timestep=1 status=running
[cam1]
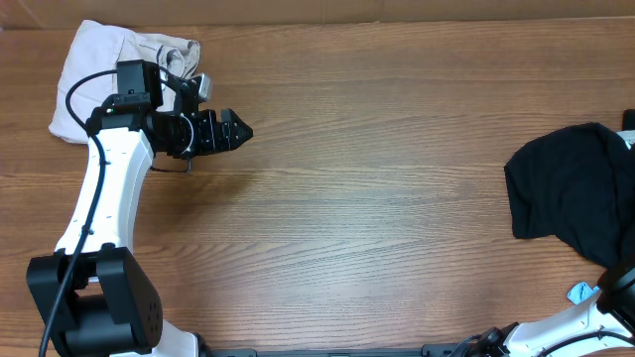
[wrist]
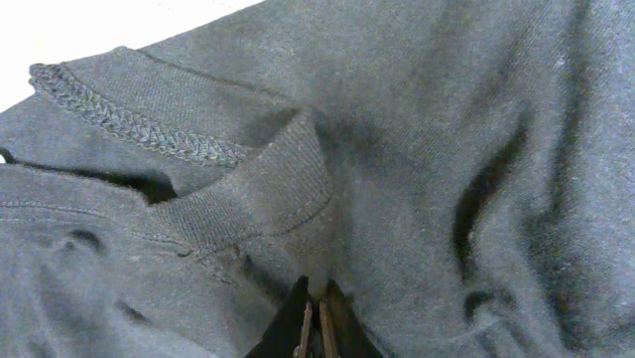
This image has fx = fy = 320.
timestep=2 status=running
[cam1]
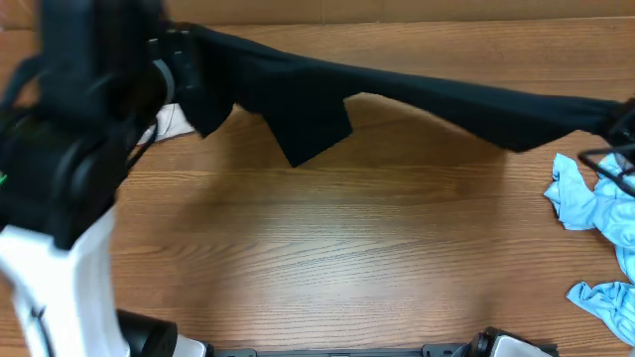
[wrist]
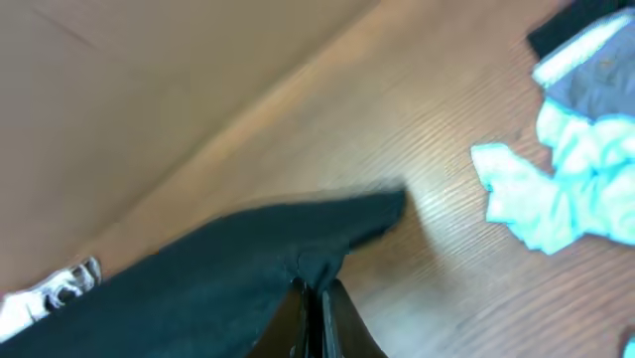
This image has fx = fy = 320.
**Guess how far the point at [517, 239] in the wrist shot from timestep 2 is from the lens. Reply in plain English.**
Approximately 16.9 in.

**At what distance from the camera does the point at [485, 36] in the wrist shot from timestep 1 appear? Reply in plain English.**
Estimated at 3.6 in.

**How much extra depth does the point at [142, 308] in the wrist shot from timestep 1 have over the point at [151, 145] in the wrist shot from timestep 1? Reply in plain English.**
It's 1.0 in deeper.

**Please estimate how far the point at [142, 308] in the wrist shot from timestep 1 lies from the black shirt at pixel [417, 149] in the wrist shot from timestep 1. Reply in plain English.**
The distance is about 5.2 in.

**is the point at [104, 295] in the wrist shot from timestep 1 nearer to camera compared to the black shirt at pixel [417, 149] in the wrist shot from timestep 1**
no

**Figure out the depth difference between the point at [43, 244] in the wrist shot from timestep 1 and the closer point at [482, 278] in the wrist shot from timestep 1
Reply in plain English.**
1.7 in more distance.

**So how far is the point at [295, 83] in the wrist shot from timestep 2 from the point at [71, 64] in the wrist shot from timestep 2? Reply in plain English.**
Approximately 14.9 in.

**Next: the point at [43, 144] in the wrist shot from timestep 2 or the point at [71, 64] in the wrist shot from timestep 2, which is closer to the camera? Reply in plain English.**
Going with the point at [71, 64] in the wrist shot from timestep 2.

